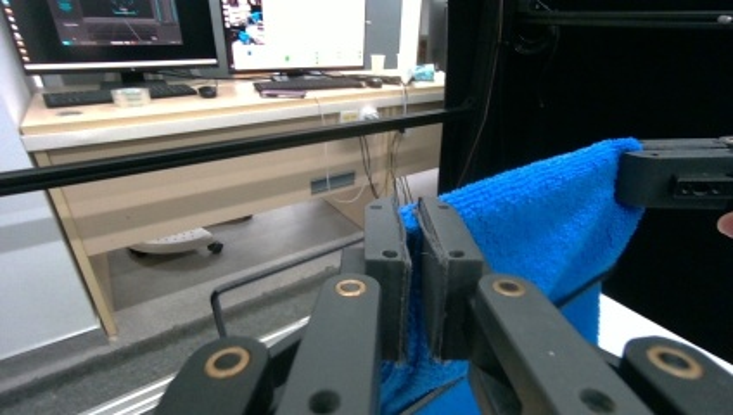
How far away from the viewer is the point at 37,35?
1.192 m

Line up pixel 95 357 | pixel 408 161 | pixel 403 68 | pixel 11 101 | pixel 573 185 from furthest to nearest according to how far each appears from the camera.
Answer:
1. pixel 403 68
2. pixel 408 161
3. pixel 95 357
4. pixel 11 101
5. pixel 573 185

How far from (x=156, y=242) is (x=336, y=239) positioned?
800mm

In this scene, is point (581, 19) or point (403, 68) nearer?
point (581, 19)

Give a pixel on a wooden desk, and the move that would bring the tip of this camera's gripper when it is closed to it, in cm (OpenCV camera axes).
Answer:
(173,111), offset (-60.2, -30.2, 102.9)

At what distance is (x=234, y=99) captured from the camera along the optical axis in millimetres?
1308

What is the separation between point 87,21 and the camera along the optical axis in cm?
124.3

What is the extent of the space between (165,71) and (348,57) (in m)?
0.780

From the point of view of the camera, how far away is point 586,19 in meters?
1.118

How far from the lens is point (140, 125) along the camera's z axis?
3.492ft

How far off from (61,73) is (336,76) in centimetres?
100.2

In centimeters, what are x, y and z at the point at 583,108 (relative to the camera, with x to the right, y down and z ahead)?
(74.8, -34.5, 129.0)

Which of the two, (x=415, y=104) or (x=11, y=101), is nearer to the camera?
(x=11, y=101)

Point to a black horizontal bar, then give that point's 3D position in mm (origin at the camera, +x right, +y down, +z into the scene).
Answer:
(215, 151), at (-375, -139, 923)

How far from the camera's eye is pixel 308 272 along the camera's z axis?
1638 mm

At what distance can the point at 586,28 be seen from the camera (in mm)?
1188

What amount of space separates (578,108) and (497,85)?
28.8 centimetres

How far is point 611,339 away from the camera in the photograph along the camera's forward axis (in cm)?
50.8

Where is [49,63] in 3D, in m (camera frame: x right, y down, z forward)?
(-1.054, -0.480, 1.234)
